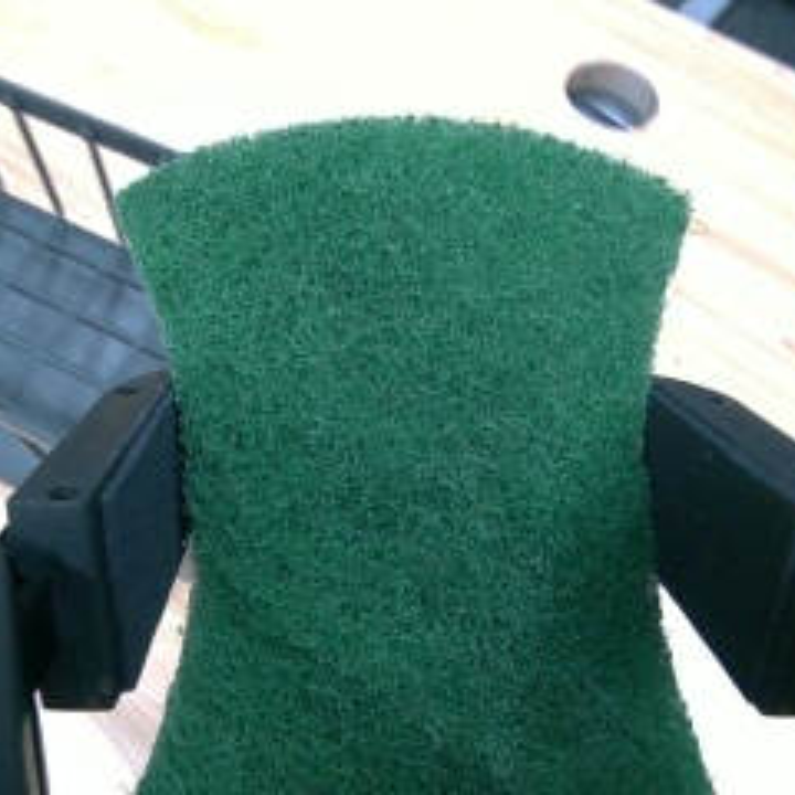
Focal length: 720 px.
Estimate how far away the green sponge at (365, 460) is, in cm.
8.6
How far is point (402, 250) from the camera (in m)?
0.080
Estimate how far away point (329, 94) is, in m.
0.362
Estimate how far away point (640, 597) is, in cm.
8.6
